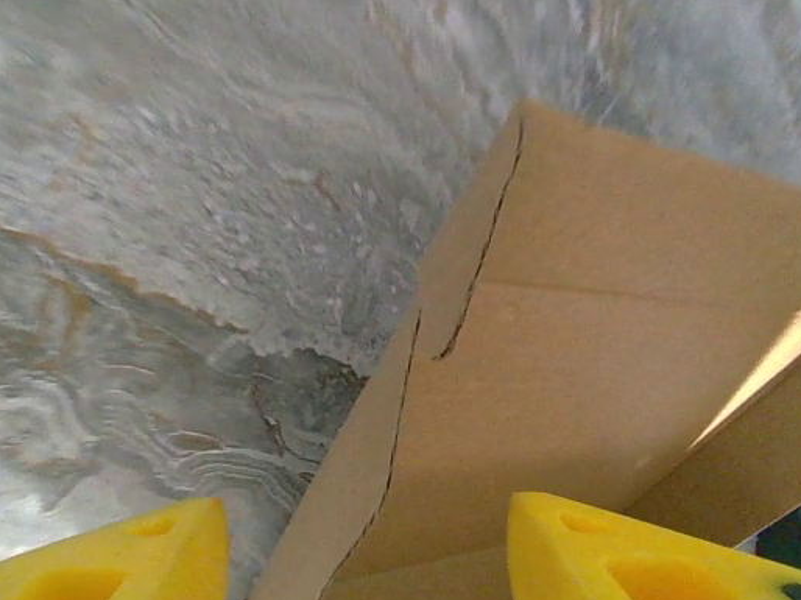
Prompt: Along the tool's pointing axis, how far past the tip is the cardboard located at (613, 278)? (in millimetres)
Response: 65 millimetres

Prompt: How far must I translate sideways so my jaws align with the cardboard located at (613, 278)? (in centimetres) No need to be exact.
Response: right by 6 centimetres

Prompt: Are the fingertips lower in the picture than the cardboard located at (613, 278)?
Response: yes

